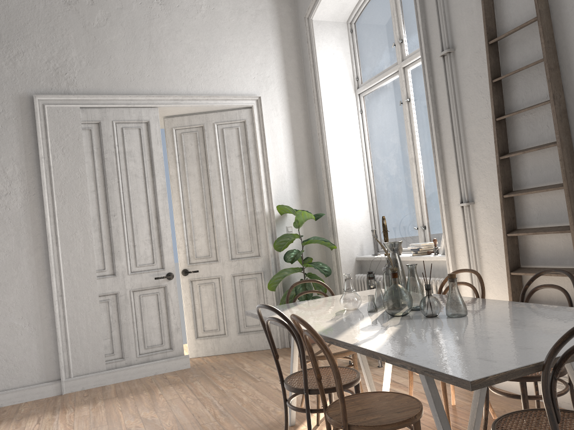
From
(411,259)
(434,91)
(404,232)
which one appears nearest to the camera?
(434,91)

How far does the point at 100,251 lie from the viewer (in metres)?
5.07

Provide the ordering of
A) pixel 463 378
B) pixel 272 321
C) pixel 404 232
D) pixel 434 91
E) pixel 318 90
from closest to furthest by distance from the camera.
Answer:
pixel 463 378 → pixel 272 321 → pixel 434 91 → pixel 404 232 → pixel 318 90

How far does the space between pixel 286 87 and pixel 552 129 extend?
3516 mm

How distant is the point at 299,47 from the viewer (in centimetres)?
608

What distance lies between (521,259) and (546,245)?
23 centimetres

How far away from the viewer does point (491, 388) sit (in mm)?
2657

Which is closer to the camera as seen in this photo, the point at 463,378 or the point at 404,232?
the point at 463,378

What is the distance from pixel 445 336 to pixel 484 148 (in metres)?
1.93

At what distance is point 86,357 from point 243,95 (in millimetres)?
3280

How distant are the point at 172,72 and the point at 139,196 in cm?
142

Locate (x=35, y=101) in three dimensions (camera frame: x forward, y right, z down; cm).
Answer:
(487, -247, -116)

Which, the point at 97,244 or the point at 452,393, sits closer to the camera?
the point at 452,393

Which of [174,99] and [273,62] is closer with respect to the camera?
[174,99]

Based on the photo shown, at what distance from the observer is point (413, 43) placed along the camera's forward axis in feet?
16.2

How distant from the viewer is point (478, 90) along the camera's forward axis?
3.54 meters

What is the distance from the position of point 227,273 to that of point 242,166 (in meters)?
1.25

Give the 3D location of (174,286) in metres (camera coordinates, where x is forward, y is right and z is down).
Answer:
(5.31, -1.21, 0.72)

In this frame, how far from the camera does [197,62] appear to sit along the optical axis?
18.3 feet

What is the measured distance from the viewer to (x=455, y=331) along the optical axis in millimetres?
2133

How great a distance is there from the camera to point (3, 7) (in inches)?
192

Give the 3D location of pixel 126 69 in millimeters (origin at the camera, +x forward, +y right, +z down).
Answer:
(5269, -1702, -1593)

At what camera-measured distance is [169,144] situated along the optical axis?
5789 millimetres
